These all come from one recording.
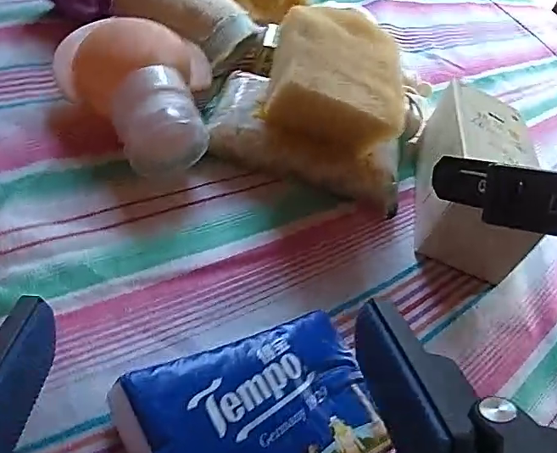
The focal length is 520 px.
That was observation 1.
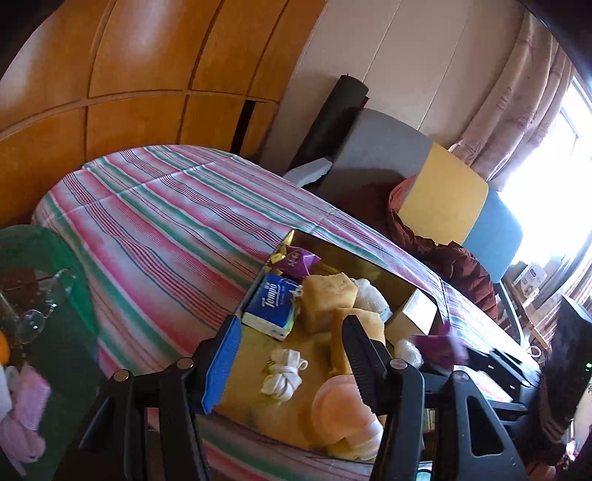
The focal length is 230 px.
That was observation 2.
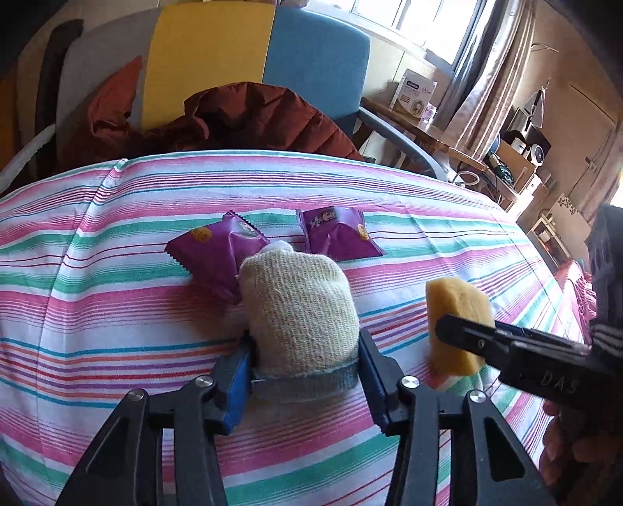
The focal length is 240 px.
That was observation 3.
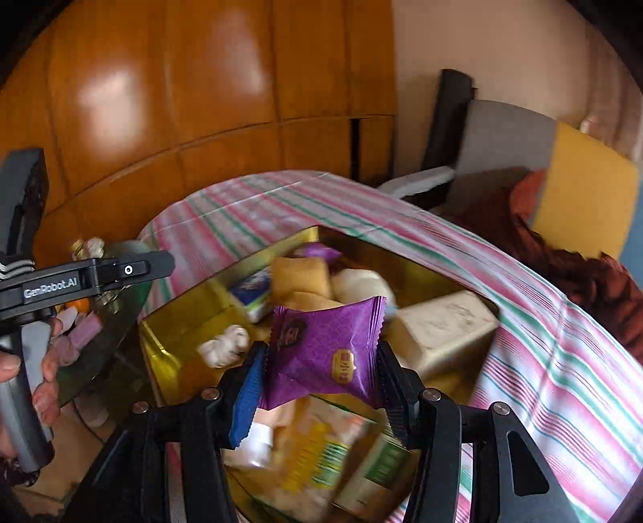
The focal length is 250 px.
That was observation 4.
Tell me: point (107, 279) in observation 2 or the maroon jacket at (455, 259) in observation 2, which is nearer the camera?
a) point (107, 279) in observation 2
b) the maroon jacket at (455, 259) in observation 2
a)
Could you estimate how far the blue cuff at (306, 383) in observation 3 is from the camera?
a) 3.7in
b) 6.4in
a)
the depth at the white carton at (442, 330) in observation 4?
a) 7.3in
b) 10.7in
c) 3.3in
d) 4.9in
a)
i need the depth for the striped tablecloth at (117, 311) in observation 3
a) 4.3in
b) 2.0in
a)
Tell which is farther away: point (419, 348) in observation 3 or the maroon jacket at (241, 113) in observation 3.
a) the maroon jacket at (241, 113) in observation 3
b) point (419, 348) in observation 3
a)
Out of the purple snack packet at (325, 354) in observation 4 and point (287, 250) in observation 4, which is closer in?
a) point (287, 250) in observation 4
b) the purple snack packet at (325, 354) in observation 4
b)
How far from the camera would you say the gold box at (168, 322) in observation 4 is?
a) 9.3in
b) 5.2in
a)
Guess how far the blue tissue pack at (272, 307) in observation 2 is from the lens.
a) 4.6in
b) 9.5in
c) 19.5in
b)
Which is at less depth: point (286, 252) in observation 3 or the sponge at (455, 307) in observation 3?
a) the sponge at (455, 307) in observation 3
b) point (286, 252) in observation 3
b)
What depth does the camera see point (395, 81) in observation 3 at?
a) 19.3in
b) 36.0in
b)
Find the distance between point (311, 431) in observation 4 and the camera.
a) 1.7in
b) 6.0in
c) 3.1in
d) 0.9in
b)
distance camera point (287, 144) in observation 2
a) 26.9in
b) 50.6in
b)
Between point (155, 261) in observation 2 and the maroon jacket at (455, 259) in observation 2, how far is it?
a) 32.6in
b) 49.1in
a)
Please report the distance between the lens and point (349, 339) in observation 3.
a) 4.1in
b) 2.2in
a)
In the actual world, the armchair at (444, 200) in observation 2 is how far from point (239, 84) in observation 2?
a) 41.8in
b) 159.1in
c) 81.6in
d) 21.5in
a)
